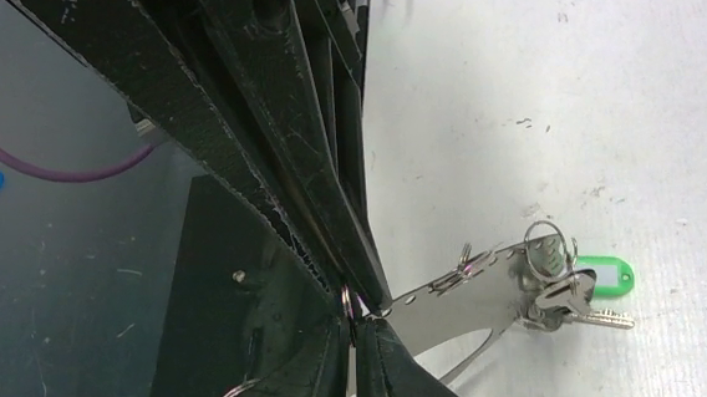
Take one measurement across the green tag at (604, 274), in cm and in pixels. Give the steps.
True size ≈ 2.0 cm
Opposite edges: (604, 256), (604, 296)
Size in pixels = 296 − 256 = 40 px
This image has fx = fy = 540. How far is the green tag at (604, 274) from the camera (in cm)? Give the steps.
Distance = focal length × true size / size in pixels = 540 × 2.0 / 40 = 27.0 cm
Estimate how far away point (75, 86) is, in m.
0.522
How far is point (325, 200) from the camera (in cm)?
13.4
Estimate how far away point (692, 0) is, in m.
0.325
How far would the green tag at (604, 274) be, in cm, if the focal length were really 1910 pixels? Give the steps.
Distance = focal length × true size / size in pixels = 1910 × 2.0 / 40 = 95.5 cm
